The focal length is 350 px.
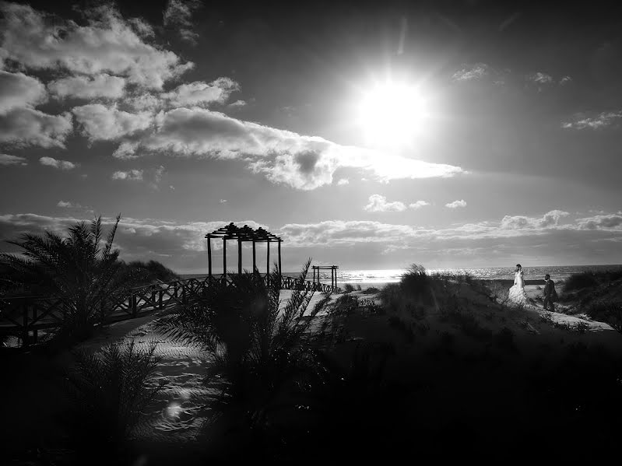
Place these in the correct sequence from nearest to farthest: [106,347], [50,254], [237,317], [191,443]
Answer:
[191,443], [237,317], [106,347], [50,254]

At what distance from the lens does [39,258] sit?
10.4 m

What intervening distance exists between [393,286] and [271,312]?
1020 centimetres

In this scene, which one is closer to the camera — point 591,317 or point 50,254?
point 50,254

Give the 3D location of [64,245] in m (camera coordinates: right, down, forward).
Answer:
(-7.62, 0.39, 10.62)

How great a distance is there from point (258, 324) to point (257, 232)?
603 inches

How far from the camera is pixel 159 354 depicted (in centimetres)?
932

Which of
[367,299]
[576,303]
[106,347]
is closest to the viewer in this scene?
[106,347]

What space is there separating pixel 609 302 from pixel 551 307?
3.09 m

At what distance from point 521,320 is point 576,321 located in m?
2.29

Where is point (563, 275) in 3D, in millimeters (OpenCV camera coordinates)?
(50290, 8582, 71615)

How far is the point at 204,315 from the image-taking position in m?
6.84

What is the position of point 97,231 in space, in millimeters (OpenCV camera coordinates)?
(-7236, -47, 11692)

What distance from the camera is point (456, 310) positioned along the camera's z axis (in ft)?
39.4

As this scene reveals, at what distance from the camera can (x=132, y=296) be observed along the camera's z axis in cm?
1519

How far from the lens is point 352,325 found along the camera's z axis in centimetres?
1113

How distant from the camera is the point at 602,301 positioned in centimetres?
1790

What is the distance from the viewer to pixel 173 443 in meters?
5.30

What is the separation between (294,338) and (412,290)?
8669 millimetres

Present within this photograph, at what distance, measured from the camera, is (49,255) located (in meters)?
10.6

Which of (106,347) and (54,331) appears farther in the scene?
(54,331)

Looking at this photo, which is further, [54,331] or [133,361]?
[54,331]

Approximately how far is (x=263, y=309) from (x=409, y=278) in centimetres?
961
